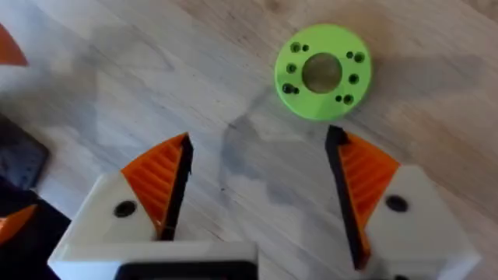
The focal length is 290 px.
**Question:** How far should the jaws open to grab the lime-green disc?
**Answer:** Something like 92mm.

